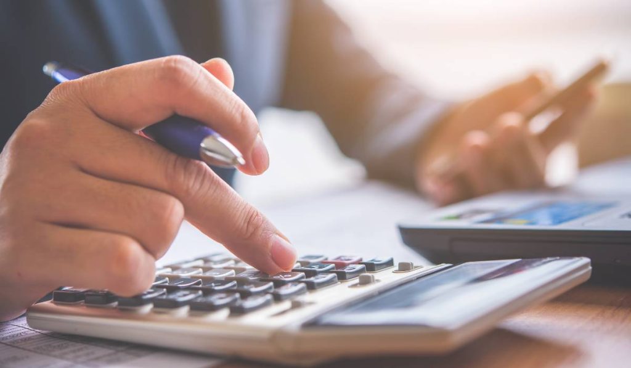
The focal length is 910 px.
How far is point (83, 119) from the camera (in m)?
0.350
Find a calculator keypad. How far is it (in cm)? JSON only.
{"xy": [235, 286], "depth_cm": 34.1}
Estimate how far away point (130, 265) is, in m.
0.325
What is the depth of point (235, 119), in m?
0.349
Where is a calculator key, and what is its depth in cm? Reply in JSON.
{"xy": [214, 301], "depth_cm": 31.6}
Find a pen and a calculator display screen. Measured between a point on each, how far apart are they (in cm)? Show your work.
Pen: pixel (171, 129), depth ≈ 34.8 cm
Calculator display screen: pixel (446, 294), depth ≈ 30.7 cm
Offset across the image ≈ 11.5 cm
Depth offset = 34.8 − 30.7 = 4.1 cm
Straight-line distance = √(offset across the image² + depth offset²) = √(11.5² + 4.1²) = 12.2 cm
